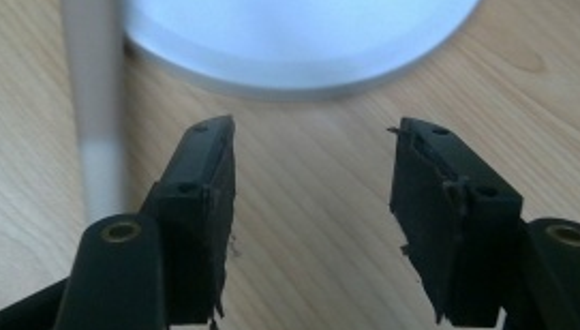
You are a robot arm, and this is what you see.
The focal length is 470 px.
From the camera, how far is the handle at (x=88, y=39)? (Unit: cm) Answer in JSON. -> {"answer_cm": 16.4}
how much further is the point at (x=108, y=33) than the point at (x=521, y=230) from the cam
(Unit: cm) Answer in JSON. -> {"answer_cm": 9.3}
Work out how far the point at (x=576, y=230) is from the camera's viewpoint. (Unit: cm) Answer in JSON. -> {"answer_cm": 7.1}
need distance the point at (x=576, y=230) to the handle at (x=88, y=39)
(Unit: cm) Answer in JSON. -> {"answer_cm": 15.8}
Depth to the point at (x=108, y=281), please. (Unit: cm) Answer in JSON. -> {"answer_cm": 6.0}
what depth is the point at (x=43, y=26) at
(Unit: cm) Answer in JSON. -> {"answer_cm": 18.8}
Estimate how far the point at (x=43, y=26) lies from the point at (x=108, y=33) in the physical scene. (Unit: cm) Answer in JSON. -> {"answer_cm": 4.4}
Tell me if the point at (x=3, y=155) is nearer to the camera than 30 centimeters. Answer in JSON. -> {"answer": true}
